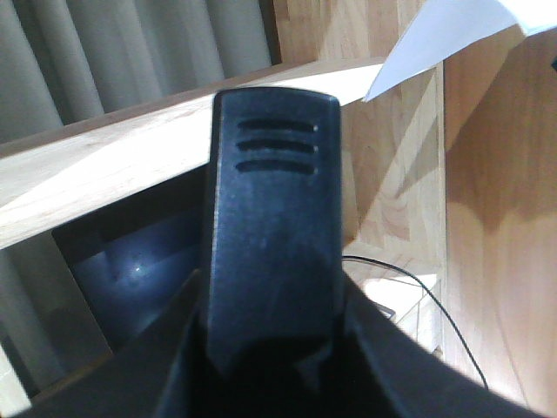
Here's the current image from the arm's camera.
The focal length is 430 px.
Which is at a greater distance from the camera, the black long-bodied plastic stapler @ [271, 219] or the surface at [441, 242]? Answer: I'd go with the surface at [441, 242].
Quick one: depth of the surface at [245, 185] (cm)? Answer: It's about 10 centimeters away.
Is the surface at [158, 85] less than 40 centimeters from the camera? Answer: no
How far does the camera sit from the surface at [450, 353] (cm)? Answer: Approximately 78 centimeters.
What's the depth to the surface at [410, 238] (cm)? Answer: Looks like 74 centimeters.
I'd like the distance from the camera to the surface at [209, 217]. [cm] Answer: Close to 10 centimeters.
